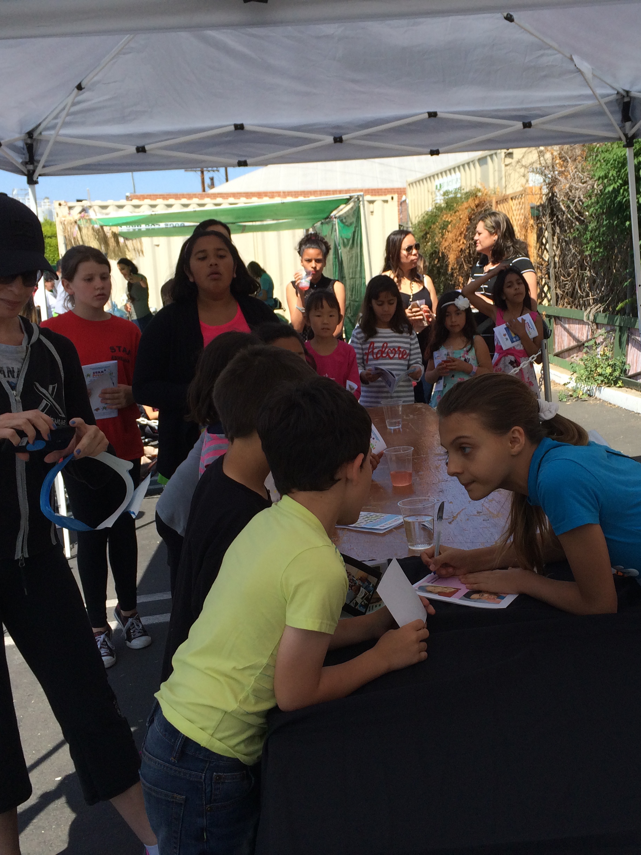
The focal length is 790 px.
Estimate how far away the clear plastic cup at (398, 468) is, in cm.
301.4
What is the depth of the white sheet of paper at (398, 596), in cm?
167.6
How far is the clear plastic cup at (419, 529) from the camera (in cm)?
244.9
